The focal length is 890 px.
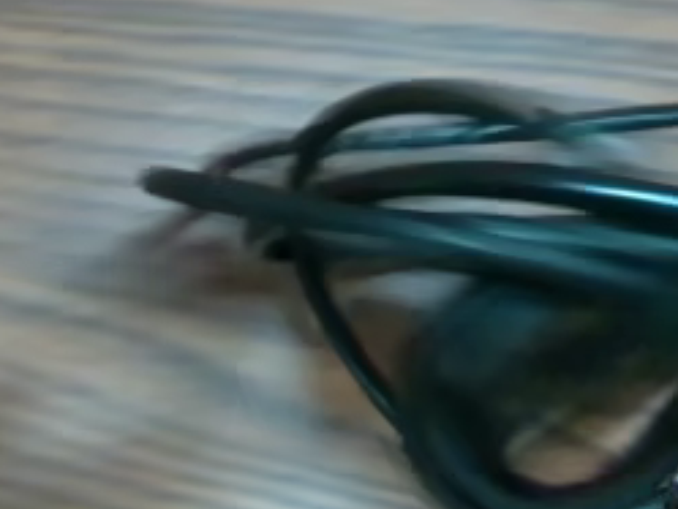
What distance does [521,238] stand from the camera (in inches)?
7.61

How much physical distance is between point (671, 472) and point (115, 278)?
122mm

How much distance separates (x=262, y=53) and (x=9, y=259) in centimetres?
7.2

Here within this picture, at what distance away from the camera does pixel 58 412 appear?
179 millimetres

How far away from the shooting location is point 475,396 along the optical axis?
0.189 metres

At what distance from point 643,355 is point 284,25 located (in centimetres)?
10.5

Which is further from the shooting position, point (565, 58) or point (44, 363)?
point (565, 58)

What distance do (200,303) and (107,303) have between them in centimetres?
2.0

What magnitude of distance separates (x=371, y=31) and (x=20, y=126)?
0.081 meters

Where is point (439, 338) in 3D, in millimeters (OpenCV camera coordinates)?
(20, 18, 191)

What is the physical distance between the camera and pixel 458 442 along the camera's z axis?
18.5 centimetres

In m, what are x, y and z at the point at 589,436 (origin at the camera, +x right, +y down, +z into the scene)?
(0.051, 0.038, 0.192)

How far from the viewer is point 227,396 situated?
184 mm

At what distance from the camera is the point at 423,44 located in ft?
0.659

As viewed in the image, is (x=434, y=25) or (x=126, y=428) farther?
(x=434, y=25)

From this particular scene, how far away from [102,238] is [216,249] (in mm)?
25

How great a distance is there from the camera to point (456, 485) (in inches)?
7.25

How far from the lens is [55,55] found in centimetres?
19.0

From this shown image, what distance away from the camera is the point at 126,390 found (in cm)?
18.2

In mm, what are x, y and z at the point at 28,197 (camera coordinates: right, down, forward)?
(-67, -12, 185)
